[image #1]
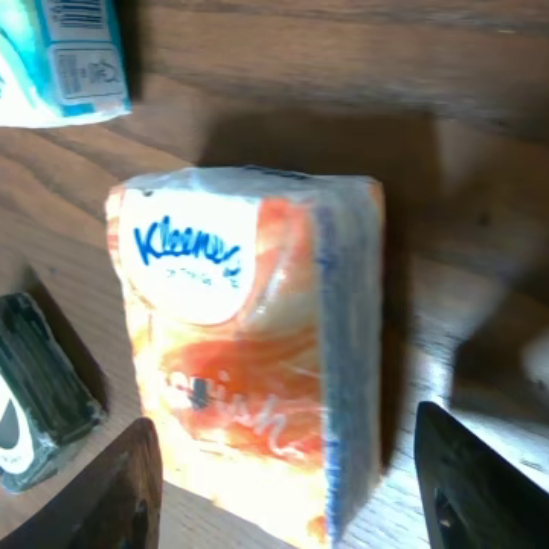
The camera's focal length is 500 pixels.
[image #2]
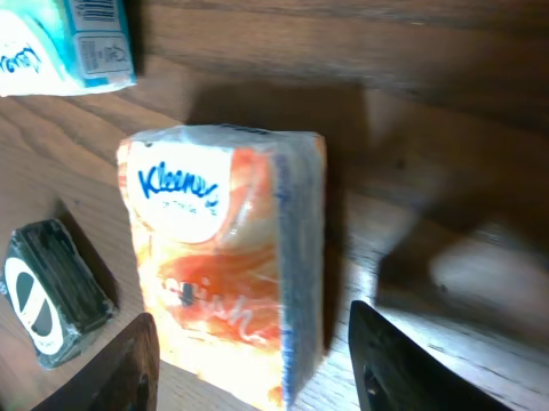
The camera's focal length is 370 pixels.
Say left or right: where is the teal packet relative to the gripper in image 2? left
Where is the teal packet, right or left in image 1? left
